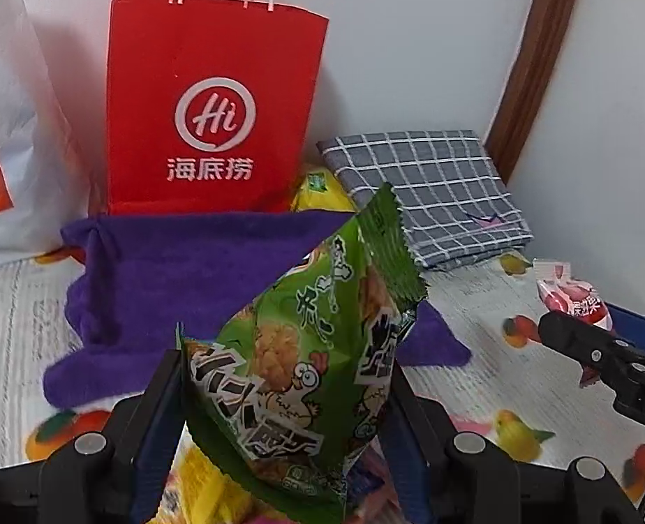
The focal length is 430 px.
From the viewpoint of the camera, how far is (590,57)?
1.915 ft

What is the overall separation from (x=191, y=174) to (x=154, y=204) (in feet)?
0.182

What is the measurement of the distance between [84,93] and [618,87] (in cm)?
80.5

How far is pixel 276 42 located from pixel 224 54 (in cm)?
5.6

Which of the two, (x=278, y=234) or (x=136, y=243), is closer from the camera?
(x=136, y=243)

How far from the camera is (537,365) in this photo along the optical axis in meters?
0.450

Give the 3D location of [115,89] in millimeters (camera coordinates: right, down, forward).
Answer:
(-196, -167, 354)

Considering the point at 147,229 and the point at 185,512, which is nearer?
the point at 185,512

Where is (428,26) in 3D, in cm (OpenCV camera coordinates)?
(17.2, -36.0, 58.0)

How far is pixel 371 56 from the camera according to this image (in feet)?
1.885

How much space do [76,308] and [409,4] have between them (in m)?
0.585

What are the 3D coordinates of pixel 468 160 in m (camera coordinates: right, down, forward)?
(0.259, -0.175, 0.712)

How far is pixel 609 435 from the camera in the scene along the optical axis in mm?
376

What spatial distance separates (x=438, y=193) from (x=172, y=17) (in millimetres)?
462

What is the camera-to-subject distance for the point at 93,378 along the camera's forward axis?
0.282 metres

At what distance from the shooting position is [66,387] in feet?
0.893

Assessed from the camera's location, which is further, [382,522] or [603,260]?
[603,260]

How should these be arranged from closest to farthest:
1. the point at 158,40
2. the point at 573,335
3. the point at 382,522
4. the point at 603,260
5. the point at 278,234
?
the point at 573,335 < the point at 382,522 < the point at 158,40 < the point at 278,234 < the point at 603,260

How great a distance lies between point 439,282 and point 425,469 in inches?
19.17

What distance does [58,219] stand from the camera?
390 millimetres

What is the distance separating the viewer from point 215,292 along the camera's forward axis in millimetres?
428

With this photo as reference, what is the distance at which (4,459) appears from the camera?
22.4 centimetres

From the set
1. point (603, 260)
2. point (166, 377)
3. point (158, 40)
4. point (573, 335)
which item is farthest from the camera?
point (603, 260)
